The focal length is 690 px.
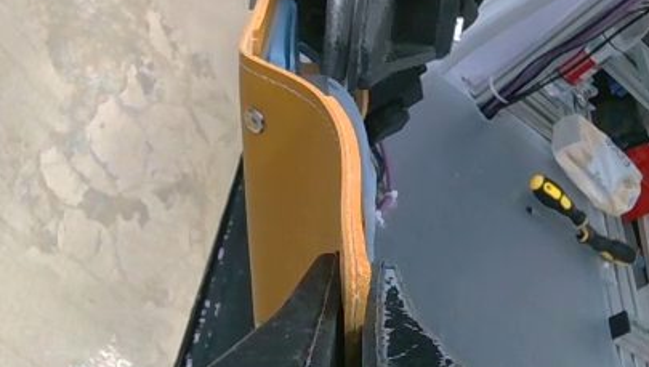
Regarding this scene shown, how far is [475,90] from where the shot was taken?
905 millimetres

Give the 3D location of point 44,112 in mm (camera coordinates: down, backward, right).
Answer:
(-49, -495, -192)

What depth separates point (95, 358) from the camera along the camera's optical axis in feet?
1.414

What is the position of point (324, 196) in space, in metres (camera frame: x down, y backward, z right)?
(0.003, -0.148, 0.000)

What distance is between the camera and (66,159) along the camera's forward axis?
1.602 feet

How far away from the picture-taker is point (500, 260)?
743mm

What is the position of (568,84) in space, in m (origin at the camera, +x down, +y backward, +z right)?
(-0.156, -1.039, 0.382)

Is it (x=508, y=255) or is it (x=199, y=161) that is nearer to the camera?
(x=199, y=161)

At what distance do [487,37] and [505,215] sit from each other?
0.315m

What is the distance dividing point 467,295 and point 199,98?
1.038ft

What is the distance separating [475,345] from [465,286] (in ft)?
0.206

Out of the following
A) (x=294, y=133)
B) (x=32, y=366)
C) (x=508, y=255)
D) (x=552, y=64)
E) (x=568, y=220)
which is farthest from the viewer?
(x=568, y=220)

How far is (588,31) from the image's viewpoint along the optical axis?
791 mm

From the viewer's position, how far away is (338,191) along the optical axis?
0.141m

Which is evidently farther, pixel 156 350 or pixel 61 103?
pixel 61 103

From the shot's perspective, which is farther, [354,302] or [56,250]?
[56,250]

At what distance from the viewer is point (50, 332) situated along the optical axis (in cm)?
42.3

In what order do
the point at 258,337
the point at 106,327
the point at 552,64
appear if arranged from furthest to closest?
the point at 552,64 → the point at 106,327 → the point at 258,337

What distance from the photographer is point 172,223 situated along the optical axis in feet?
1.691

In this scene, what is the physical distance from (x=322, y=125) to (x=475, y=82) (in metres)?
0.798

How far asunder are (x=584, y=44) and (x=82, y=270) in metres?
0.621

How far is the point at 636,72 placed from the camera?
1355 millimetres

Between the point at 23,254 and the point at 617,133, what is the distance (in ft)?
4.379
